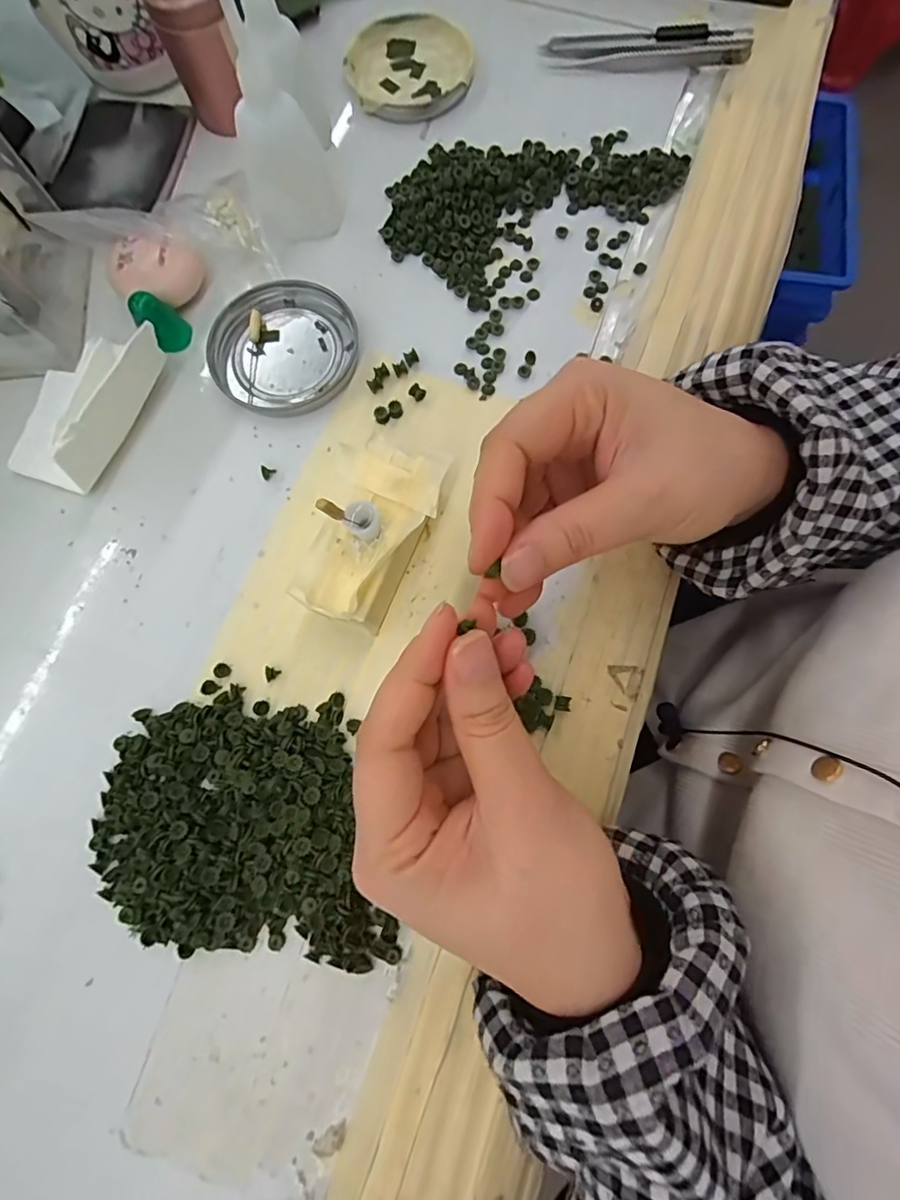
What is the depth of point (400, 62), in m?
0.338
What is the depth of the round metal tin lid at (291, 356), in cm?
29.4
